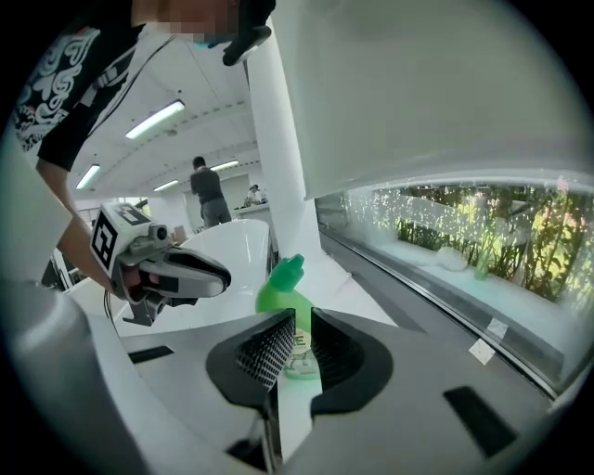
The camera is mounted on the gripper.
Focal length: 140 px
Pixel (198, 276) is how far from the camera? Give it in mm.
~130mm.
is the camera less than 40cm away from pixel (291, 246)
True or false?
False.
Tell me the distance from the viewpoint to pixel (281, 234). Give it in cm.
~71.4cm.
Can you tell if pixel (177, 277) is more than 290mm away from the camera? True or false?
False.
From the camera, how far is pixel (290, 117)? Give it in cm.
~54.3cm.
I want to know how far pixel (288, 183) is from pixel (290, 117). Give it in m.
~0.325m.
